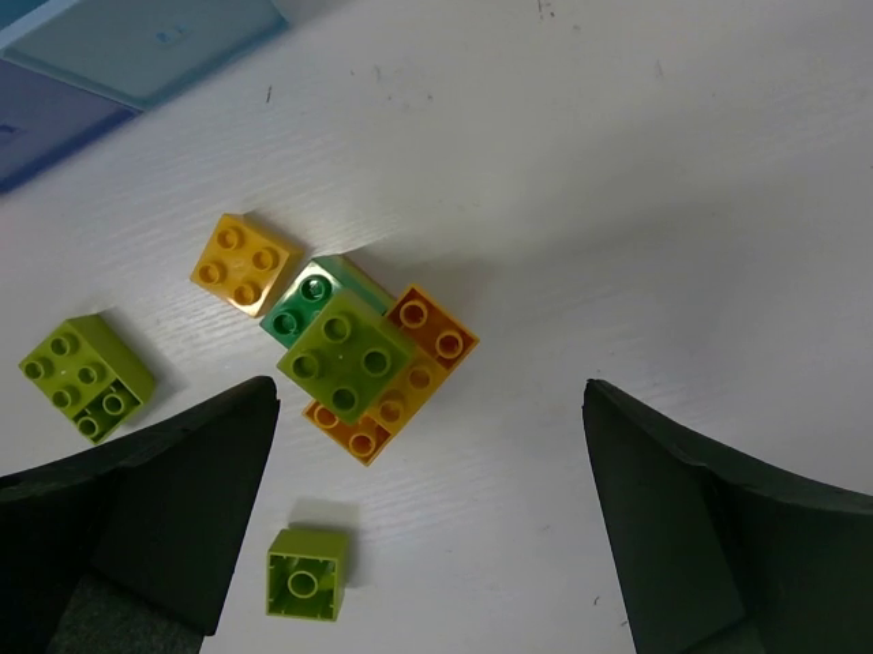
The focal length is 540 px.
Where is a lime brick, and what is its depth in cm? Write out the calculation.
Position in the image: (307, 559)
Edges: (267, 570), (345, 577)
Apparent size = √((345 - 267)² + (577 - 570)²) = 78 px
Actual size ≈ 3.4 cm
Distance = focal length × actual size / apparent size = 540 × 3.4 / 78 = 23.5 cm
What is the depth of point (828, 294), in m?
0.226
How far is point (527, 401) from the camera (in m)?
0.238
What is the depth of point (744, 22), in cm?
21.0
